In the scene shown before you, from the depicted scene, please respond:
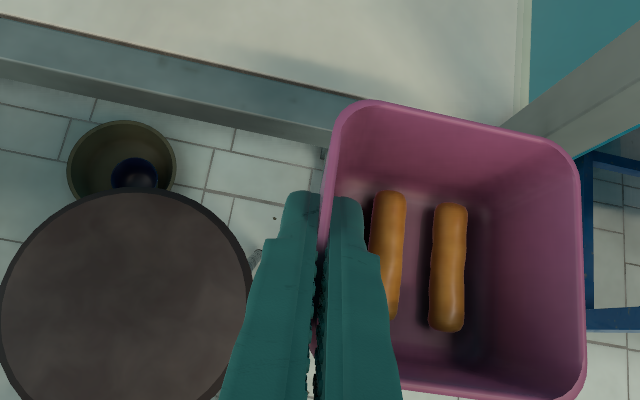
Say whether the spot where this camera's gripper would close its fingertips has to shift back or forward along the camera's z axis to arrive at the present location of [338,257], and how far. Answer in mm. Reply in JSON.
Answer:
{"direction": "back", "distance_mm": 42}

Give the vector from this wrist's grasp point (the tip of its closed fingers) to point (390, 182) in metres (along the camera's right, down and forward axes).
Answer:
(0.028, -0.013, 0.024)

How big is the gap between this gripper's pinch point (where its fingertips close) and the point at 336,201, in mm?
11

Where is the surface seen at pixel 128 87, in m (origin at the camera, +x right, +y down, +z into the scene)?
(-0.093, -0.055, 0.232)

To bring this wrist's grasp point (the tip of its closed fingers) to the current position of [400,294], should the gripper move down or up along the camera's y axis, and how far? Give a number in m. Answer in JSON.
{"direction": "down", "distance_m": 0.031}

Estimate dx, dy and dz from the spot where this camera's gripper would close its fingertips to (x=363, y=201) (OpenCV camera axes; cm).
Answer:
(1.7, -0.5, 2.3)

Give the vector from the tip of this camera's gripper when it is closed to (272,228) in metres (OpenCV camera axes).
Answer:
(-0.102, 0.055, 0.850)

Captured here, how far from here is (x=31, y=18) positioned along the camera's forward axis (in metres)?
0.231

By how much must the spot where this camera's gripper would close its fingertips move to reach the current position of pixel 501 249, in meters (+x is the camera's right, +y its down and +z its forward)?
(0.070, 0.014, 0.017)

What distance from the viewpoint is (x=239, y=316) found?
20.10 inches

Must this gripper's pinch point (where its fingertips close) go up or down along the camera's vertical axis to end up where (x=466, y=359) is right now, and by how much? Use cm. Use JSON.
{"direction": "down", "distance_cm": 5.4}

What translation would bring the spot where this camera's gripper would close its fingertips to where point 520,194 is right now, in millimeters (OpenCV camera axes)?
(75, -8, 11)

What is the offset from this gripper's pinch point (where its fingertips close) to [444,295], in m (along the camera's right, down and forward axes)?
(0.045, 0.029, 0.006)

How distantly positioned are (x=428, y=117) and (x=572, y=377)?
89mm

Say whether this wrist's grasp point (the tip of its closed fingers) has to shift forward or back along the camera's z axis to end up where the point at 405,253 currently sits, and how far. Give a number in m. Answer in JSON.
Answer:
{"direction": "forward", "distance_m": 0.020}

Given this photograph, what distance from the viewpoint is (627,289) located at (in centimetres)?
113.0

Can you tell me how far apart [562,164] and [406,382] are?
91 mm

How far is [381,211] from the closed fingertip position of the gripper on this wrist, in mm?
25

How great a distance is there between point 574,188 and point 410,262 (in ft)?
0.209

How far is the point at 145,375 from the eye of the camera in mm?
478
